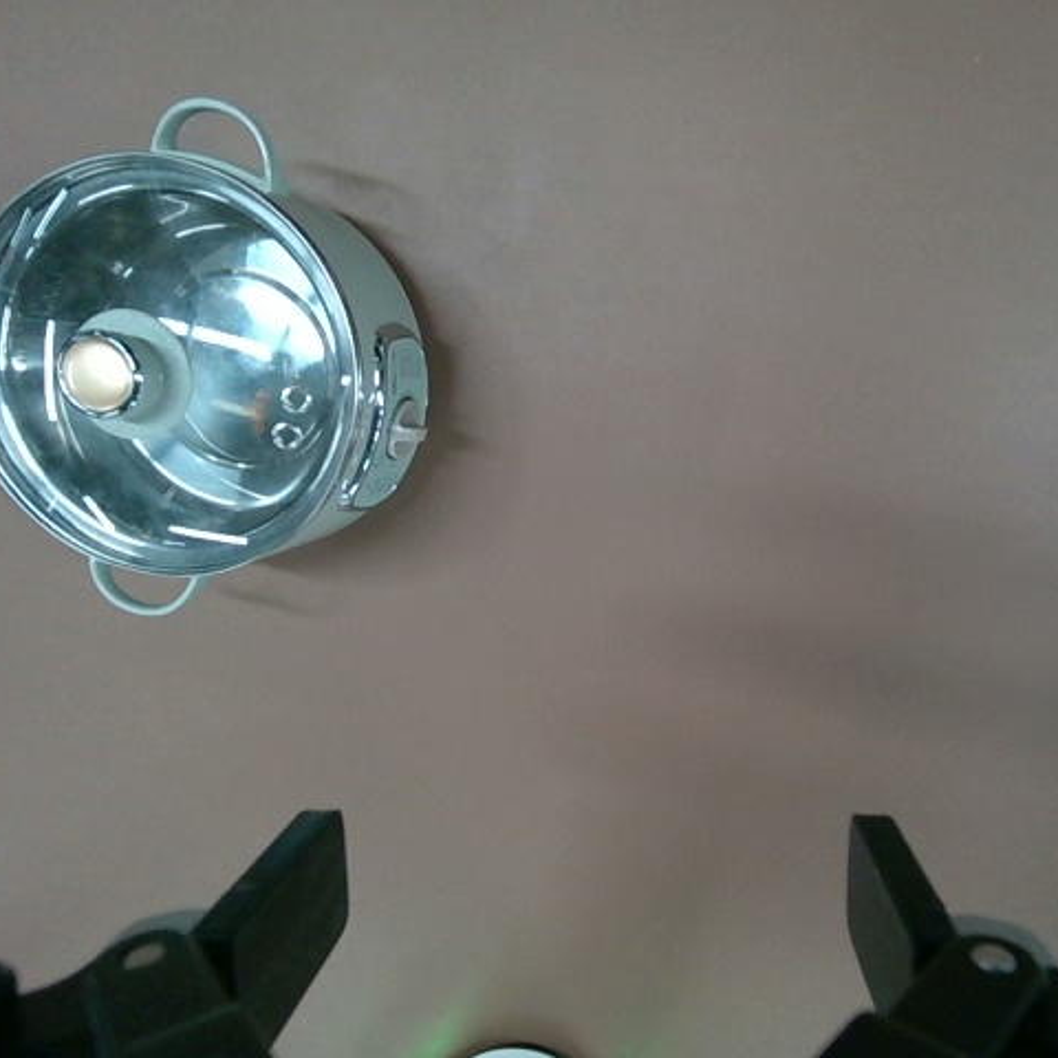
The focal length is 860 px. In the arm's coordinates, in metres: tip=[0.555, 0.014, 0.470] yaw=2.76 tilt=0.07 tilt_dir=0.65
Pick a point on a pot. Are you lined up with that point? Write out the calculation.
Pot: pixel (170, 375)
Spot straight below the gripper: (661, 524)
Gap right in the picture ≈ -0.261 m
Gap up in the picture ≈ 0.110 m
Picture right, in the arm's axes = (cos(yaw), sin(yaw)) = (cos(2.76), sin(2.76)) = (-0.928, 0.372)
Picture up, in the arm's axes = (-sin(yaw), cos(yaw)) = (-0.372, -0.928)
Move = gap right · picture right + gap up · picture up = -0.261 · (-0.928, 0.372) + 0.110 · (-0.372, -0.928) = (0.201, -0.199) m
Goal = tip + move = (0.555, 0.014) + (0.201, -0.199) = (0.756, -0.185) m
Distance to move = √(0.201² + (-0.199)²) = 0.283 m
Lined up (within 0.02 m)? 0.283 ≥ 0.02, so no
